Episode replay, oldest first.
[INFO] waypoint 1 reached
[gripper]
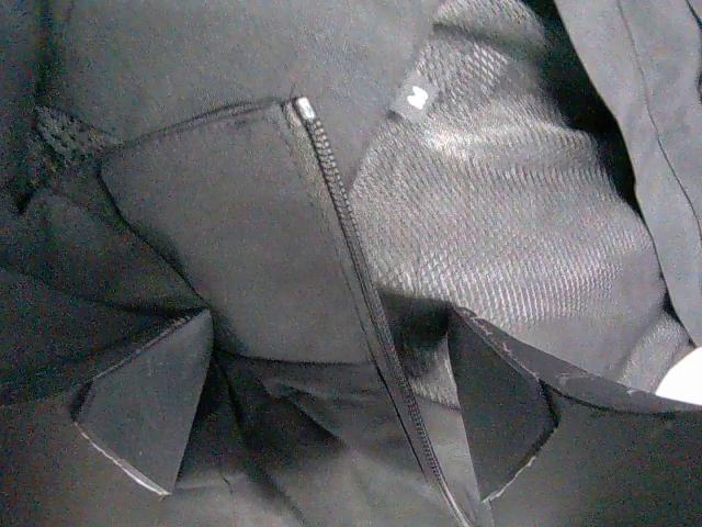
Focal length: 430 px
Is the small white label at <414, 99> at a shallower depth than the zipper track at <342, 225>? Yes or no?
No.

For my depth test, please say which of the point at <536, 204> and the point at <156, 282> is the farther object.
The point at <536, 204>.

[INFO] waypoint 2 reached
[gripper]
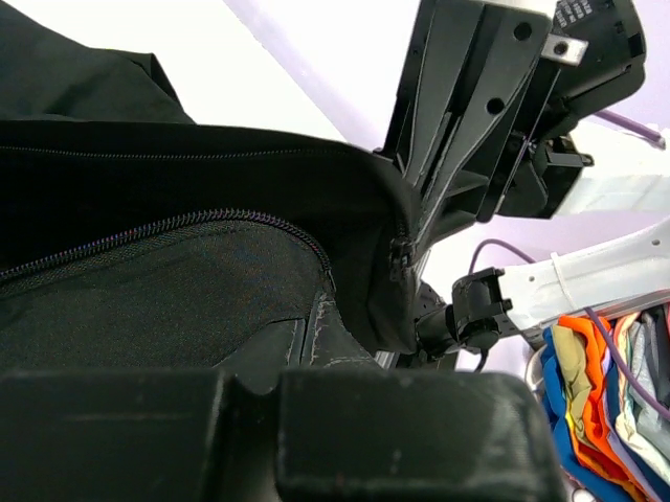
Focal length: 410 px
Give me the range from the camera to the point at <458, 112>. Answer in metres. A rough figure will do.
0.19 m.

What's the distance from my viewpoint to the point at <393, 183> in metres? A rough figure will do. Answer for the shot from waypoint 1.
0.14 m.

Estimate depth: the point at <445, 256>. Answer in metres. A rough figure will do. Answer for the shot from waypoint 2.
0.75 m.

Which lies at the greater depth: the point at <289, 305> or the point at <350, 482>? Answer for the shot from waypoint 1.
The point at <350, 482>.

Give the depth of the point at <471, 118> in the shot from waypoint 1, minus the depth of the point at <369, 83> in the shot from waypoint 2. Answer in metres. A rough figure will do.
-0.57 m.

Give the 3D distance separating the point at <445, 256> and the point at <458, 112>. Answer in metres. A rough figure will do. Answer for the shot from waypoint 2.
0.59 m.

